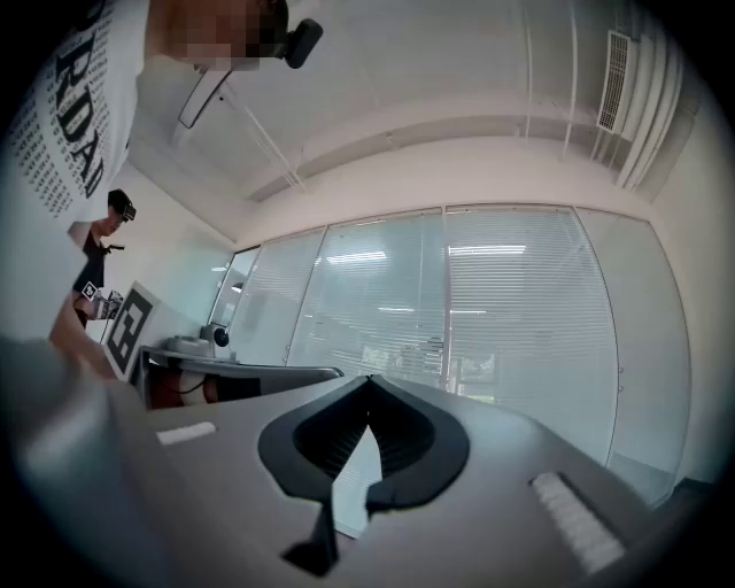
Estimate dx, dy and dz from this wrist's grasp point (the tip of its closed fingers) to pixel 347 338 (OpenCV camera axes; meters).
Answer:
(-0.149, 0.307, 1.159)

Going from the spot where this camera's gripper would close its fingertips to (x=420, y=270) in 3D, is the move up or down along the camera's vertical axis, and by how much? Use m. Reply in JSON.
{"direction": "up", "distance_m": 0.197}

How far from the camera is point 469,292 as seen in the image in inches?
41.69

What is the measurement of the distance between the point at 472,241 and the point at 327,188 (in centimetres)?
187.9

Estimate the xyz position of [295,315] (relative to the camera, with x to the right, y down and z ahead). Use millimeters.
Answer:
(-671, 234, 1533)

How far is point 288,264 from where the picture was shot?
6.018ft

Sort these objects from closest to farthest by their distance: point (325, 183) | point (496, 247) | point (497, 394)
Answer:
point (497, 394), point (496, 247), point (325, 183)

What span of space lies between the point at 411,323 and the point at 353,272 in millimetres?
648

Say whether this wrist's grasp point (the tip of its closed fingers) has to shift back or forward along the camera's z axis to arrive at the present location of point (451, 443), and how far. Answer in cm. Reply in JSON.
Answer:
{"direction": "back", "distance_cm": 5.4}

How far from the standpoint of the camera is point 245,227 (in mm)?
2734

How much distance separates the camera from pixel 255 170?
2.12 meters

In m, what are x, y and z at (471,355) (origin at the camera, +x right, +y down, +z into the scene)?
(0.621, 0.394, 0.922)

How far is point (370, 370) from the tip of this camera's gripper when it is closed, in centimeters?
112.2

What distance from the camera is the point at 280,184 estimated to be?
2460 millimetres

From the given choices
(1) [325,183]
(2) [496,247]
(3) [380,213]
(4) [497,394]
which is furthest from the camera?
(1) [325,183]

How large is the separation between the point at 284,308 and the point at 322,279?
49.9 cm

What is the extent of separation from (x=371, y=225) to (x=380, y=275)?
54.4cm

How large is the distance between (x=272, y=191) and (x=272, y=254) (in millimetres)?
1470

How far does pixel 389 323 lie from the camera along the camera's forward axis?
3.903ft

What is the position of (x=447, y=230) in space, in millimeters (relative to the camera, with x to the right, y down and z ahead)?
(628, -476, 1274)

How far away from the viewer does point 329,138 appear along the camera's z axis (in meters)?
1.77

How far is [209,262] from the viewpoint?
2.34 m

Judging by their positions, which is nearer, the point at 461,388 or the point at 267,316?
the point at 461,388

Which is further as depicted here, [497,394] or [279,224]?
[279,224]

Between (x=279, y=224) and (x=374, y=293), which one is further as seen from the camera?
(x=279, y=224)

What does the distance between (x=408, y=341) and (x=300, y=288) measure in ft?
3.68

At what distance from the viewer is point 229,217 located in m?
2.51
